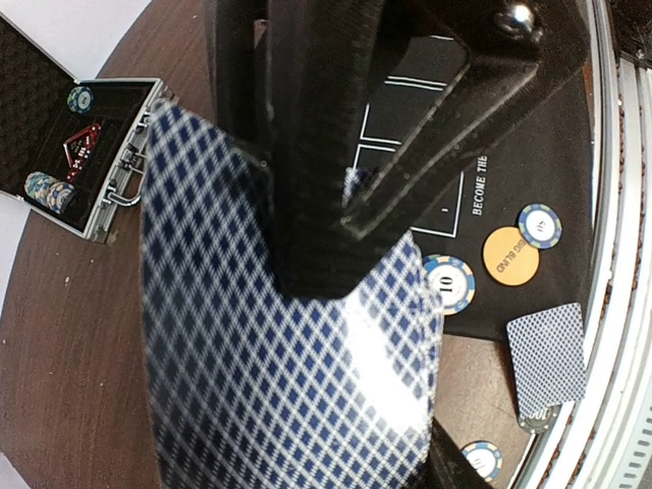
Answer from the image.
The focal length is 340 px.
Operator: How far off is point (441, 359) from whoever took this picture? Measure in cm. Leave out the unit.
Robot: 25.1
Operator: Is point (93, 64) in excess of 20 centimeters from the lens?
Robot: yes
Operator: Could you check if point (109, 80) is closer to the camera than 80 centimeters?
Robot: yes
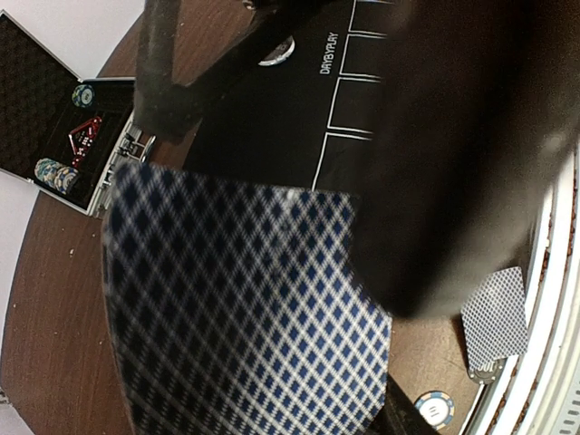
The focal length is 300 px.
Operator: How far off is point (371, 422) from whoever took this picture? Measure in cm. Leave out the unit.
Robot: 6.6
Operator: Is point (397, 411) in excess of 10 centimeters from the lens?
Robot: no
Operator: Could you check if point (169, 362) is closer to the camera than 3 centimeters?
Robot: no
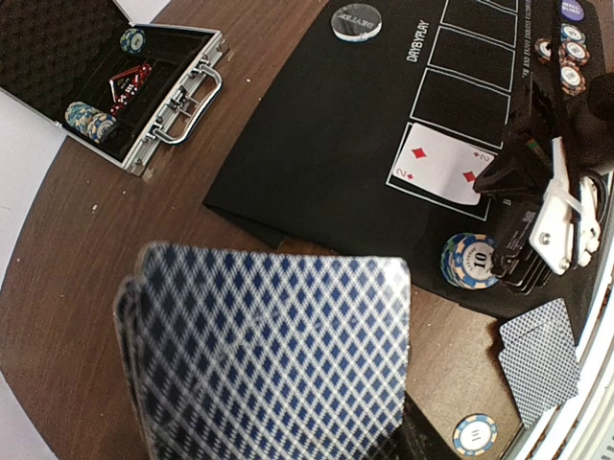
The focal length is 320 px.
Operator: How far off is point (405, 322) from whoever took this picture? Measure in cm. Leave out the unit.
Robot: 7.0
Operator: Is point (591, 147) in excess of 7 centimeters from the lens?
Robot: yes
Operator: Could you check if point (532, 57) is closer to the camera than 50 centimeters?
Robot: yes
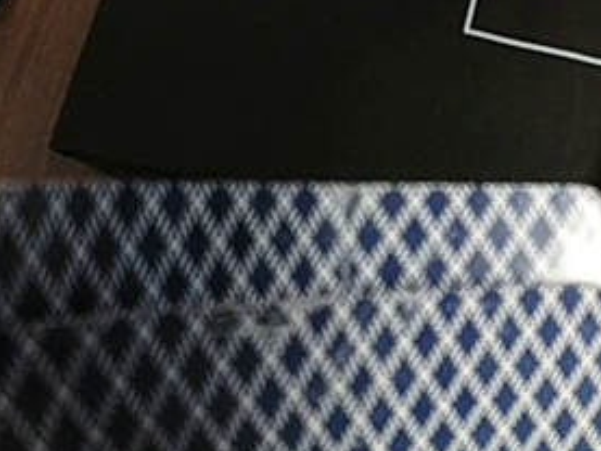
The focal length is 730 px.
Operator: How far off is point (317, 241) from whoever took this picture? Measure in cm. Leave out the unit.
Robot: 6.1
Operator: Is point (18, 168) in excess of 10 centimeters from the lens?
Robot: yes
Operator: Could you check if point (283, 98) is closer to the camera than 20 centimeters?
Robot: no
